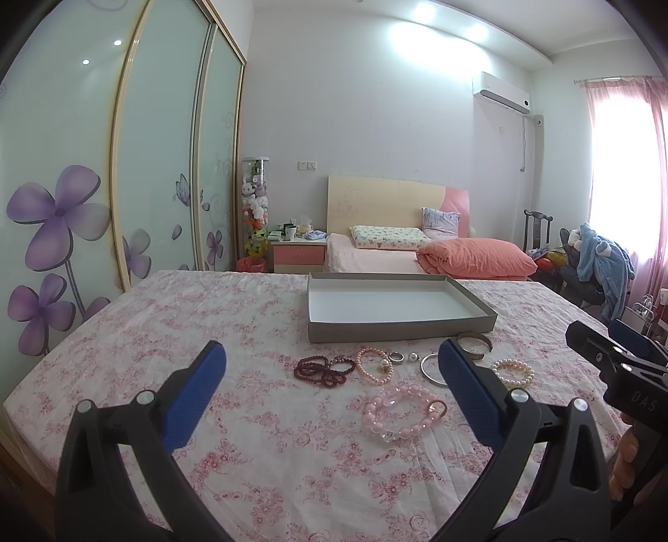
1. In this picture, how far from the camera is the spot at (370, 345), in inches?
Estimated at 14.4 inches.
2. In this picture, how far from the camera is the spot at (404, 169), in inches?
Estimated at 91.7 inches.
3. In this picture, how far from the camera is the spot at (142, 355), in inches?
Estimated at 11.0 inches.
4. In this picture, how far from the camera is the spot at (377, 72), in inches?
Estimated at 77.4 inches.
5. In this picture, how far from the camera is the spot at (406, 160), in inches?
Estimated at 90.5 inches.
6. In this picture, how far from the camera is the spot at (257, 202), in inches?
Estimated at 84.4 inches.
